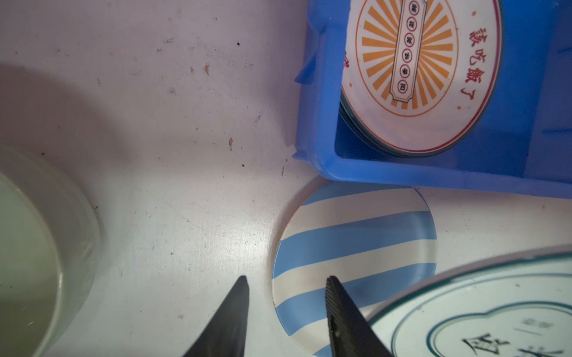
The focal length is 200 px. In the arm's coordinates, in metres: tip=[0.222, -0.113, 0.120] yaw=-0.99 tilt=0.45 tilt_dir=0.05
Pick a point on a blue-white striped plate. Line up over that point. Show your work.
Blue-white striped plate: pixel (360, 234)
Spot straight below the gripper: (258, 219)
Offset right in the image ≈ 0.114 m
Offset up in the image ≈ -0.023 m
Image right, in the arm's axes = (cos(yaw), sin(yaw)) = (cos(-0.99), sin(-0.99)) = (0.549, -0.836)
Image up, in the arm's axes = (-sin(yaw), cos(yaw)) = (0.836, 0.549)
Move = offset right × image right + offset up × image up = 0.114 × (0.549, -0.836) + (-0.023) × (0.836, 0.549) = (0.043, -0.108) m
New position = tip + move = (0.222, -0.113) + (0.043, -0.108) = (0.265, -0.221) m
Distance to move = √(0.043² + (-0.108)²) = 0.116 m
Lined up before the move (within 0.02 m)? 0.116 ≥ 0.02, so no
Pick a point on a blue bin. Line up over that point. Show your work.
Blue bin: pixel (513, 155)
Spot straight below the gripper: (258, 219)
Offset right in the image ≈ 0.342 m
Offset up in the image ≈ 0.060 m
Image right, in the arm's axes = (cos(yaw), sin(yaw)) = (cos(-0.99), sin(-0.99)) = (0.549, -0.836)
Image up, in the arm's axes = (-sin(yaw), cos(yaw)) = (0.836, 0.549)
Move = offset right × image right + offset up × image up = 0.342 × (0.549, -0.836) + 0.060 × (0.836, 0.549) = (0.238, -0.253) m
New position = tip + move = (0.222, -0.113) + (0.238, -0.253) = (0.460, -0.366) m
Distance to move = √(0.238² + (-0.253)²) = 0.347 m
Lined up before the move (within 0.02 m)? 0.347 ≥ 0.02, so no
